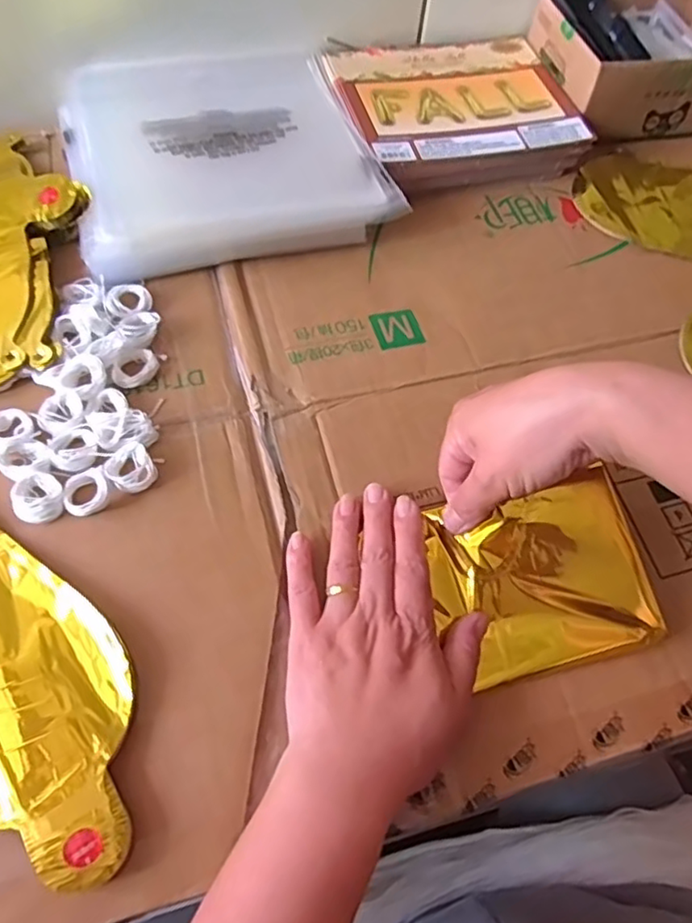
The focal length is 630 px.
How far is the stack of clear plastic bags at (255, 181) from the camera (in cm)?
50.0
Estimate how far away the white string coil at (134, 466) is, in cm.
37.5
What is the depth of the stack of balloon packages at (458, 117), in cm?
54.7
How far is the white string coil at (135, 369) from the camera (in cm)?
40.7
